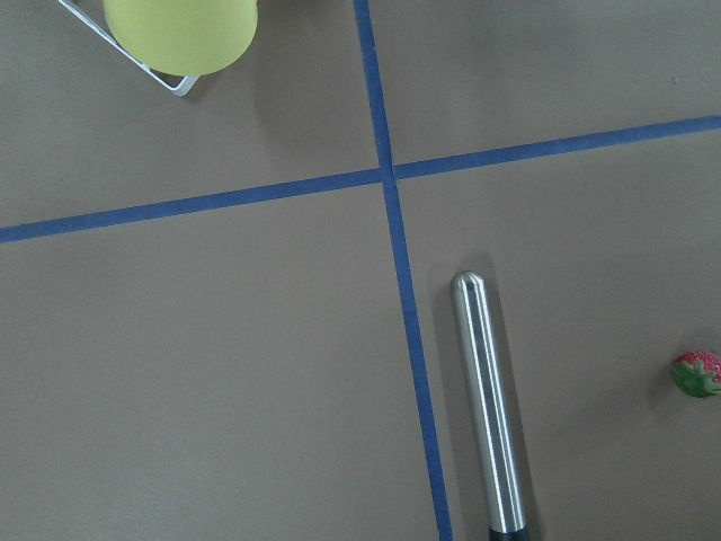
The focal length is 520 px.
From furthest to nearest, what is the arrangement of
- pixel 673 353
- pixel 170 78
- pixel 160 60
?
pixel 673 353 → pixel 170 78 → pixel 160 60

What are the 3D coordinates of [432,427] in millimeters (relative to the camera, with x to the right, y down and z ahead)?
(49, 106, 360)

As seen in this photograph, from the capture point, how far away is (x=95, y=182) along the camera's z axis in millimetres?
348

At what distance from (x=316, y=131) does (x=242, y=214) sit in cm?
7.4

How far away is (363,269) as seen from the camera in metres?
0.355

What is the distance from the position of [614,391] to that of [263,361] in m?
0.243

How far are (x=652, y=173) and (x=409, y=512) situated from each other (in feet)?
0.942

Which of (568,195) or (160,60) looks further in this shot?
(568,195)

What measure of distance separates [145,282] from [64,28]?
0.574 ft

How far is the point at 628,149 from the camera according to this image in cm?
35.8

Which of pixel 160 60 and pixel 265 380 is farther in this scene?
pixel 265 380

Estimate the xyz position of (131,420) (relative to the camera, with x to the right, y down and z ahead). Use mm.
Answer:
(-155, 100, 354)

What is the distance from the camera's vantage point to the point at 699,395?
342mm

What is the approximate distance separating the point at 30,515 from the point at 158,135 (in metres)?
0.271

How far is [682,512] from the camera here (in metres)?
0.368

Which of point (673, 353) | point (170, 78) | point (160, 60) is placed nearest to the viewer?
point (160, 60)

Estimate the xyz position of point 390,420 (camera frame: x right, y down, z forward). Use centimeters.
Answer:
(2.0, 10.1, 35.9)

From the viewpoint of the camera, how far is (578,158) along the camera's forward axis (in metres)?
0.357

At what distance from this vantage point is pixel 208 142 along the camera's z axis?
1.146ft

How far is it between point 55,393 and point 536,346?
0.328 meters

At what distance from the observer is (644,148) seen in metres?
0.358

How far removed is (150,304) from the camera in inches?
13.84
